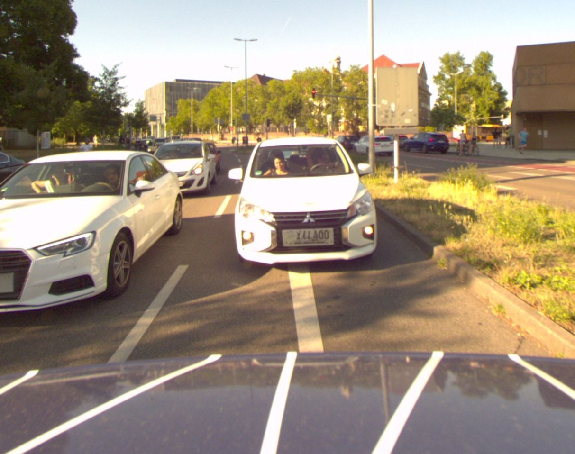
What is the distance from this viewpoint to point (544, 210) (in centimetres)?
938

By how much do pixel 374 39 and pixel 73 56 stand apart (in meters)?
26.8

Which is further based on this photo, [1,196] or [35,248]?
[1,196]

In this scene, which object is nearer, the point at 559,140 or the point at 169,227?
the point at 169,227

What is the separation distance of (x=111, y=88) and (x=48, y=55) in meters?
4.68

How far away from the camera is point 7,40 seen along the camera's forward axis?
25.8m

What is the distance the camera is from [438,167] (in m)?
20.6

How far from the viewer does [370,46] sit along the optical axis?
13.1 m

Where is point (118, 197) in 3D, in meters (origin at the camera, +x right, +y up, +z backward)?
(-1.89, 0.35, -4.90)

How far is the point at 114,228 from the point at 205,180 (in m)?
6.97

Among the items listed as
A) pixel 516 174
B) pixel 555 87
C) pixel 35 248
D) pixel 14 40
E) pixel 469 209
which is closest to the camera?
pixel 35 248

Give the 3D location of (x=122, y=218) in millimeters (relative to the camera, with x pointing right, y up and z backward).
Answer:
(-1768, 120, -4723)

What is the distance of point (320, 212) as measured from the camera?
473cm

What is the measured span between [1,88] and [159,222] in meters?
28.3

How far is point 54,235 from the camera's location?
3989mm

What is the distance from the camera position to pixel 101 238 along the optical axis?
164 inches

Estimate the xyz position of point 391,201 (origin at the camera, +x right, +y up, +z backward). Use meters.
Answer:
(2.26, 0.58, -9.38)

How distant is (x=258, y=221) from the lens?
4747mm

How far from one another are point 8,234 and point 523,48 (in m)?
33.4

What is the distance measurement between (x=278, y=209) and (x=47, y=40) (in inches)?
1234

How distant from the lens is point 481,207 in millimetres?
8783

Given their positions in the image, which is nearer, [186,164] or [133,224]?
[133,224]

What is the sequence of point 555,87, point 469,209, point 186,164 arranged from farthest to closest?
point 555,87 > point 186,164 > point 469,209
